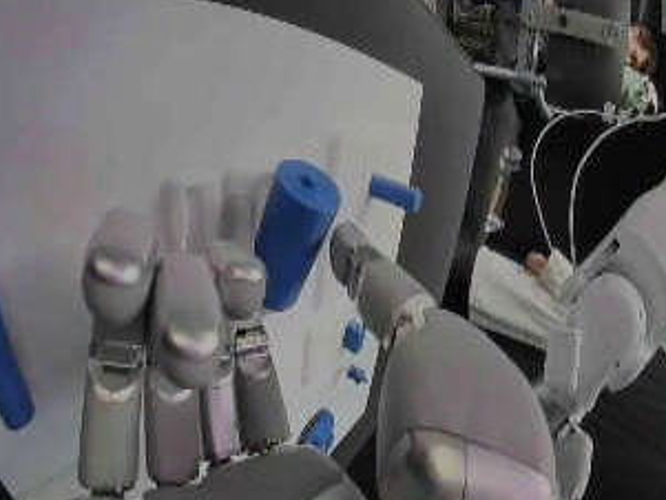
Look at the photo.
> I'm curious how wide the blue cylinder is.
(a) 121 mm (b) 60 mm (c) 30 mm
(c)
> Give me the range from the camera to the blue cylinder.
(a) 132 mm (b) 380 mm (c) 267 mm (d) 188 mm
(a)
